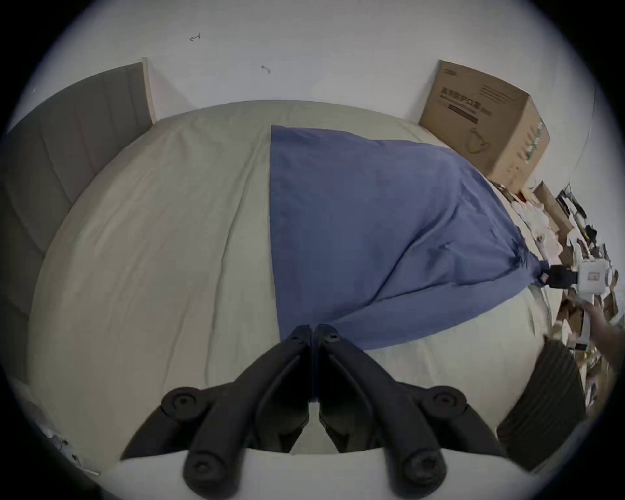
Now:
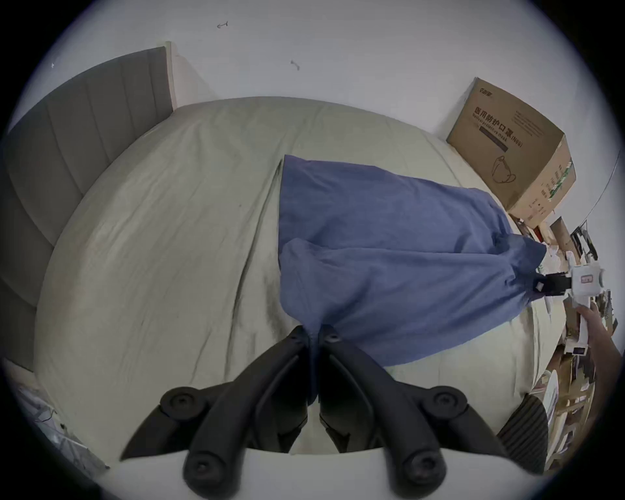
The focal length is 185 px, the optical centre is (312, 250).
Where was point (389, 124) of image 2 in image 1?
[361, 113]
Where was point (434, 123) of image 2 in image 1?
[405, 109]
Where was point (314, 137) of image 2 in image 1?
[291, 126]
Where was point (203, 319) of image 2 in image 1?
[192, 277]
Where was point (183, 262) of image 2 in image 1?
[172, 230]
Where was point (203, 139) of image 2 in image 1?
[186, 138]
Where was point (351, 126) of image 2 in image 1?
[324, 116]
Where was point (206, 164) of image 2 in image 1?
[190, 155]
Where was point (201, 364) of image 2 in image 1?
[189, 325]
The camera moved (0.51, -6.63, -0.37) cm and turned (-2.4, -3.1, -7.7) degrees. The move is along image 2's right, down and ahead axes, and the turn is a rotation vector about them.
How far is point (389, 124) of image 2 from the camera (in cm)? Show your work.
Same point in image 1: (361, 113)
Lens distortion: too large to triangulate
Estimated depth ≈ 63.0 cm
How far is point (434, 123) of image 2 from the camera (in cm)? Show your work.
Same point in image 1: (405, 109)
Lens distortion: too large to triangulate
Estimated depth ≈ 74.2 cm
